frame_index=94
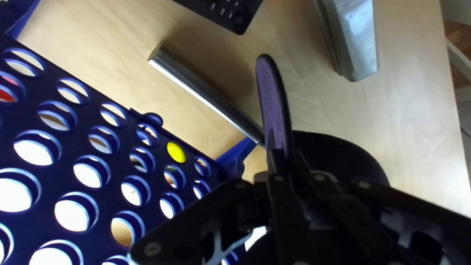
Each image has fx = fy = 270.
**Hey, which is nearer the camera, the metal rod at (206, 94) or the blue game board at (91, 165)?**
the blue game board

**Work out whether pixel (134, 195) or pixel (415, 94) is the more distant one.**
pixel (415, 94)

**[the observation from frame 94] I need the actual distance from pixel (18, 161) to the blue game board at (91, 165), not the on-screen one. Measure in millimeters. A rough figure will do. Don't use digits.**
forty-three millimetres

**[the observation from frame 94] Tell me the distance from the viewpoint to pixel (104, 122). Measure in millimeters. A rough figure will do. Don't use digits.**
two hundred twenty-three millimetres

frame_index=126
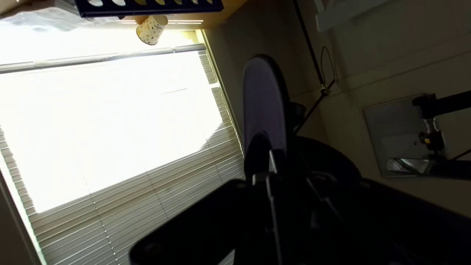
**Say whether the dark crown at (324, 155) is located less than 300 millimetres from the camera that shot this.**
yes

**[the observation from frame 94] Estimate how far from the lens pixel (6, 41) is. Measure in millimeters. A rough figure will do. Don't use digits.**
one hundred ninety millimetres

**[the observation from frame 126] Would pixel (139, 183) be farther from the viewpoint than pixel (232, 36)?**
no

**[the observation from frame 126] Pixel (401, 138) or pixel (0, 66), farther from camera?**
pixel (401, 138)

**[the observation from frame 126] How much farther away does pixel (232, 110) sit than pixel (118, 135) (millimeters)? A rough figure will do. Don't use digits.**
three hundred five millimetres

